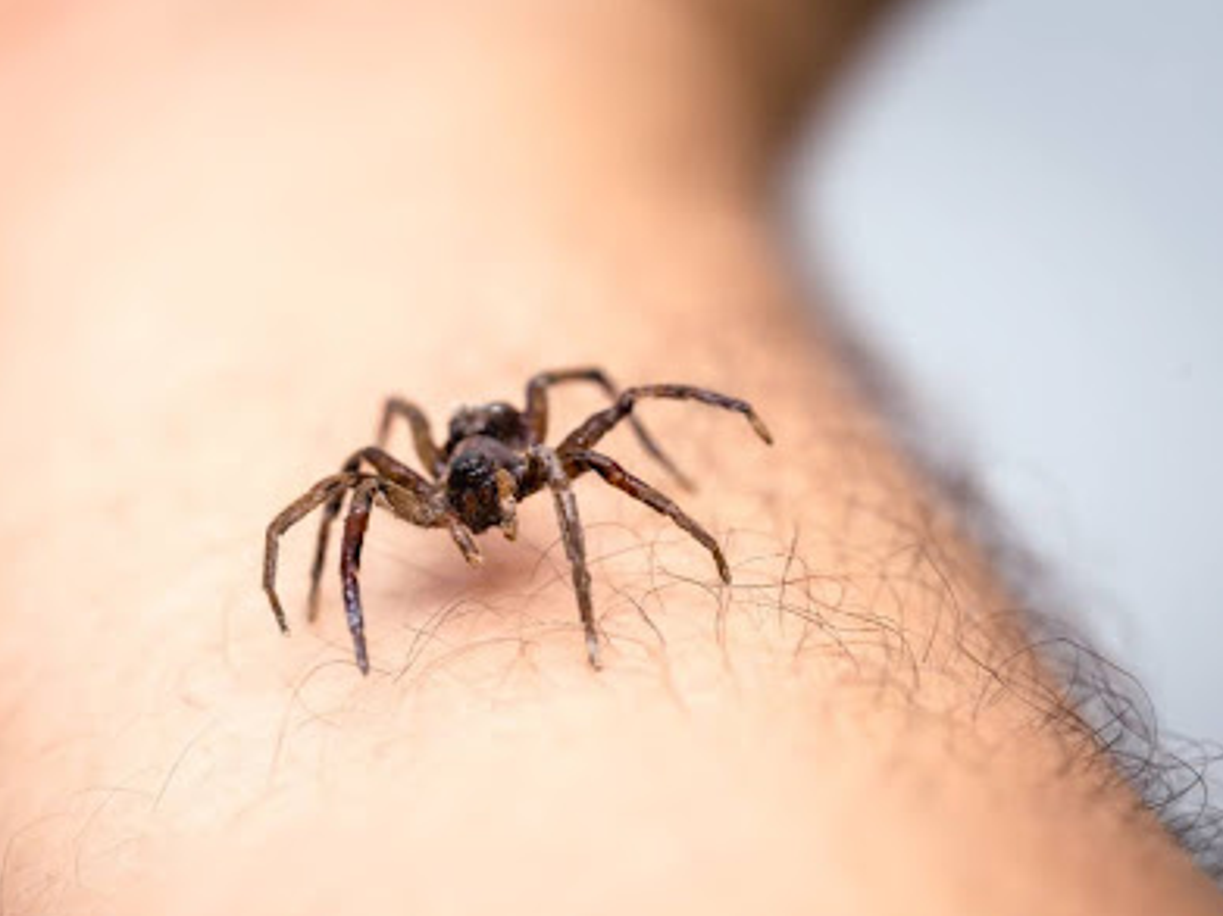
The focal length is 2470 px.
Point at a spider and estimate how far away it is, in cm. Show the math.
Pixel: (489, 483)
Endpoints: (270, 539), (758, 420)
Span in the image = sqrt((758 - 270)**2 + (539 - 420)**2) = 502 px
Physical span ~ 2.8 cm
Depth = focal length * physical span / span in the image = 2470 * 2.8 / 502 = 13.8 cm
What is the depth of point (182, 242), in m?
0.16
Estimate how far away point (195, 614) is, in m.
0.13
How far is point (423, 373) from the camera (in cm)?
14.9
